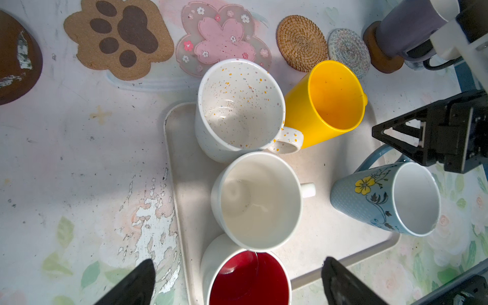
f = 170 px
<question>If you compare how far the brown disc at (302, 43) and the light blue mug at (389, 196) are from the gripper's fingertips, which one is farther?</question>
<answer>the brown disc</answer>
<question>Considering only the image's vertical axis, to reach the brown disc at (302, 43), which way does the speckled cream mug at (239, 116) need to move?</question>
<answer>up</answer>
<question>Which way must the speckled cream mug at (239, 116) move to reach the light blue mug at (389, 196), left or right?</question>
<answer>right</answer>
